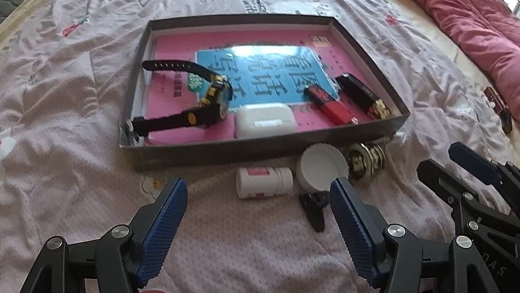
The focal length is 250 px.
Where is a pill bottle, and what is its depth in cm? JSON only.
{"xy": [264, 182], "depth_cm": 20.7}
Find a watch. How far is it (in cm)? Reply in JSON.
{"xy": [216, 96], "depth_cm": 22.6}
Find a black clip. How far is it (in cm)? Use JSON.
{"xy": [315, 208], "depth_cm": 20.0}
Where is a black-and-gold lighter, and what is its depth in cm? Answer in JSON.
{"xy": [366, 97], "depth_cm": 27.8}
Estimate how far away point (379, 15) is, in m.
0.524
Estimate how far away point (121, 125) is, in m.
0.201
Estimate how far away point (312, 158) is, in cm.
23.1
